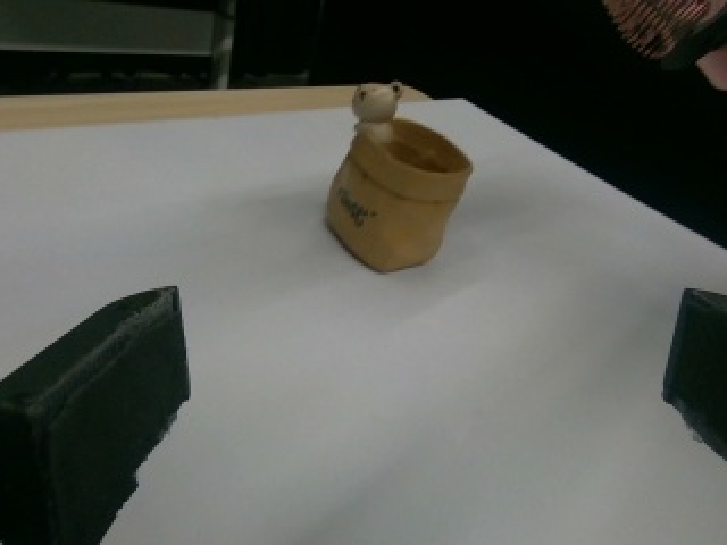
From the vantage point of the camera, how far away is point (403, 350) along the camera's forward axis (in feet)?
0.91

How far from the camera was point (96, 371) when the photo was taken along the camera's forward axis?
0.212 feet

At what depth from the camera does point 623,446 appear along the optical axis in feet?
0.88

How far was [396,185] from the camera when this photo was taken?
28.6 centimetres

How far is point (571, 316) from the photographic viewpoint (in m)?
0.35

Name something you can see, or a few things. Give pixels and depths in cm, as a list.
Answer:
- bear [375, 103]: 29.2 cm

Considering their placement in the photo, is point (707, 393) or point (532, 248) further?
point (532, 248)

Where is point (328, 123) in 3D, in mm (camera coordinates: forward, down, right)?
(490, -147, -34)

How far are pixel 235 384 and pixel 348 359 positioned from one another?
2.36 inches

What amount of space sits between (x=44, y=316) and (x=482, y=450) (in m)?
0.21

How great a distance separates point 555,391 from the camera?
11.26 inches

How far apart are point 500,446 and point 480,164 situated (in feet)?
1.13

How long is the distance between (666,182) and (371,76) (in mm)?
999

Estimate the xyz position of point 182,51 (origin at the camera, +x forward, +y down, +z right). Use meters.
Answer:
(1.683, -0.749, -0.609)

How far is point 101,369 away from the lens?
0.216 feet

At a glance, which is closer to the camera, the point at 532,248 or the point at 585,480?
the point at 585,480

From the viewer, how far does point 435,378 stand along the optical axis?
0.27 metres

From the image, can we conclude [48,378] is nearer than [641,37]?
Yes
